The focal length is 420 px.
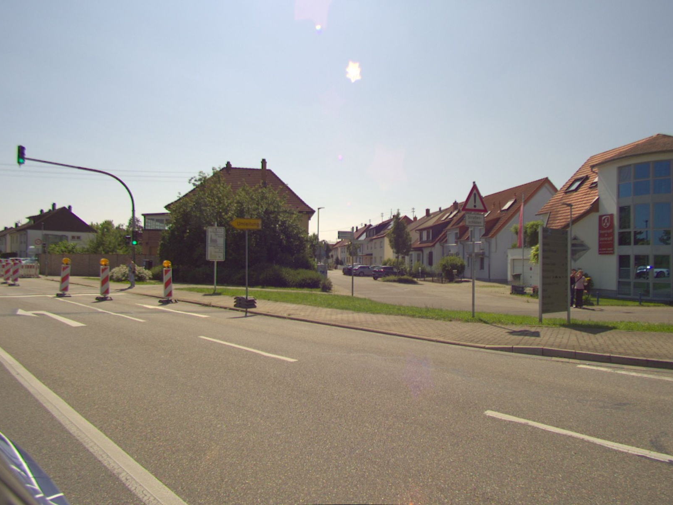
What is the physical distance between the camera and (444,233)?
5138 cm

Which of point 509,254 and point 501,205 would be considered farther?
point 501,205

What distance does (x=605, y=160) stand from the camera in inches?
1175

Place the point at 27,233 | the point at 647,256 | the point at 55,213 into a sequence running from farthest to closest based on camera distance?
the point at 55,213
the point at 27,233
the point at 647,256

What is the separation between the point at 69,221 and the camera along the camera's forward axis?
250ft

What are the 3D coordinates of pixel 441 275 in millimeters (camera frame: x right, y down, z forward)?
(12899, 2708, 50932)

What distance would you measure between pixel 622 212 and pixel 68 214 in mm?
82761

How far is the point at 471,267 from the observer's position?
43.3 m

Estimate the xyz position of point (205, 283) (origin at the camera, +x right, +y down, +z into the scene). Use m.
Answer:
(-8.77, 2.01, 28.46)

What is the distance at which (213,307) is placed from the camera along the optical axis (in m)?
14.9

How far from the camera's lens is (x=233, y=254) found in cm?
3032

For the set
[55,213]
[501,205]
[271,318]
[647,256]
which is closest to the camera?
[271,318]

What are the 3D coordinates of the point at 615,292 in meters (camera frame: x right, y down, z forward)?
(16.70, 2.31, 24.51)

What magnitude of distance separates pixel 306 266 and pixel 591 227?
19488mm

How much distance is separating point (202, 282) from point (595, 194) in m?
26.6

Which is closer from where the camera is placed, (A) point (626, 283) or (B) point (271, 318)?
(B) point (271, 318)

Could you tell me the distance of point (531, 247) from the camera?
3287 centimetres

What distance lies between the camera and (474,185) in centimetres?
1074

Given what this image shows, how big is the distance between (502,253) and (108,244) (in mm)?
43118

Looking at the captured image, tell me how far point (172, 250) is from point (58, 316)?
2032 centimetres

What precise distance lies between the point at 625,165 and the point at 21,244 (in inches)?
3477

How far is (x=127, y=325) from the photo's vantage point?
10.3 metres

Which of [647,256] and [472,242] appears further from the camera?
[472,242]
